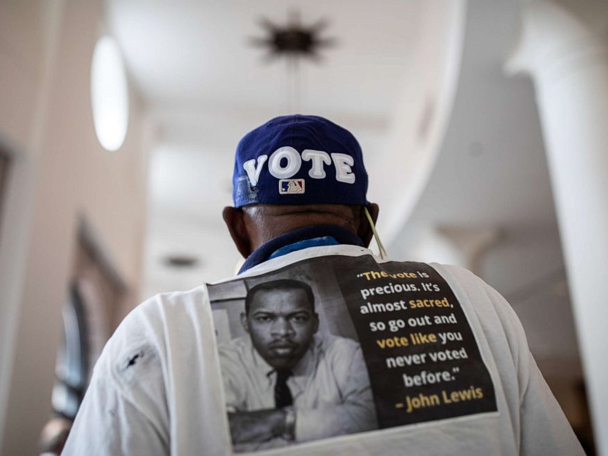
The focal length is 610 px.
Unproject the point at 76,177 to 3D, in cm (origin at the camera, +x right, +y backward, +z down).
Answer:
(-236, -643, -52)

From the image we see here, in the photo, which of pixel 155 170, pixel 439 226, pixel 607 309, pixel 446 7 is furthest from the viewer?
pixel 155 170

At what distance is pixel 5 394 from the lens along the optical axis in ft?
14.7

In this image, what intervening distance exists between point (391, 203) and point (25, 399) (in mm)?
6841

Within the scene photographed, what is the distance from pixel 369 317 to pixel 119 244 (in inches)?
330

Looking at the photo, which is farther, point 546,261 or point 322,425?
point 546,261

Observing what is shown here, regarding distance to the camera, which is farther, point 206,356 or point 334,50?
point 334,50

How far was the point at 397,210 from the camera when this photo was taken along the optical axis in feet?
29.7

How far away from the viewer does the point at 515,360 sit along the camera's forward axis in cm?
114

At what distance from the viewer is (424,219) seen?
8.04 metres

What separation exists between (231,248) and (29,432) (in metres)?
10.9

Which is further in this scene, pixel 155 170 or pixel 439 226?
pixel 155 170

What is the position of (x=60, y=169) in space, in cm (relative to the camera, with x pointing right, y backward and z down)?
(-227, -579, -55)

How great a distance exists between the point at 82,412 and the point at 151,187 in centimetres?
1185

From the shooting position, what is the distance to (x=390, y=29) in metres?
8.22

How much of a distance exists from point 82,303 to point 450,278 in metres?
7.86

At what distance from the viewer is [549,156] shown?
157 inches

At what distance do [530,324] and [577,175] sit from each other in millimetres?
10585

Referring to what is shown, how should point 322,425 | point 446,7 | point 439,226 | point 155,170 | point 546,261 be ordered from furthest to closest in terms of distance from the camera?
1. point 155,170
2. point 546,261
3. point 439,226
4. point 446,7
5. point 322,425

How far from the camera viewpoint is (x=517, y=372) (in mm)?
1140

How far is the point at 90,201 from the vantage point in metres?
7.12

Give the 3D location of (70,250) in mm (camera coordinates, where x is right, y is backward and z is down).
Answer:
(-2319, -6164, 220)

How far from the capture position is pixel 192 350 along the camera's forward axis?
0.99 meters
